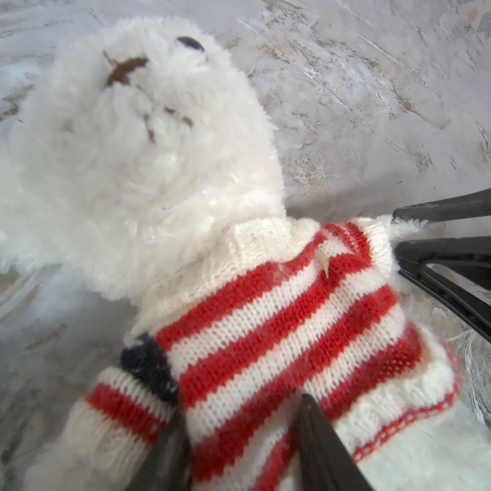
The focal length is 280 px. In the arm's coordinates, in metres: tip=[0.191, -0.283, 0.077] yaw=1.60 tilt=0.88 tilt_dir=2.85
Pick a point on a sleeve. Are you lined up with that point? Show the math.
Sleeve: pixel (117, 422)
Going straight down, the gripper lands at: (244, 418)
Offset right in the picture ≈ -0.040 m
Offset up in the picture ≈ 0.001 m
Picture right, in the arm's axes = (cos(yaw), sin(yaw)) = (cos(1.60), sin(1.60)) = (-0.029, 1.000)
Picture up, in the arm's axes = (-sin(yaw), cos(yaw)) = (-1.000, -0.029)
Move = offset right × picture right + offset up × picture up = -0.040 × (-0.029, 1.000) + 0.001 × (-1.000, -0.029) = (0.000, -0.040) m
New position = tip + move = (0.191, -0.283) + (0.000, -0.040) = (0.191, -0.323) m
Distance to move = √(0.000² + (-0.040)²) = 0.040 m
Lined up (within 0.02 m)? 0.040 ≥ 0.02, so no
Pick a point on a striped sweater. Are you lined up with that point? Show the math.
Striped sweater: pixel (278, 319)
Going straight down, the gripper lands at: (244, 418)
Offset right in the picture ≈ 0.005 m
Offset up in the picture ≈ 0.028 m
Picture right, in the arm's axes = (cos(yaw), sin(yaw)) = (cos(1.60), sin(1.60)) = (-0.029, 1.000)
Picture up, in the arm's axes = (-sin(yaw), cos(yaw)) = (-1.000, -0.029)
Move = offset right × picture right + offset up × picture up = 0.005 × (-0.029, 1.000) + 0.028 × (-1.000, -0.029) = (-0.028, 0.004) m
New position = tip + move = (0.191, -0.283) + (-0.028, 0.004) = (0.163, -0.279) m
Distance to move = √((-0.028)² + 0.004²) = 0.028 m
Lined up (within 0.02 m)? 0.028 ≥ 0.02, so no
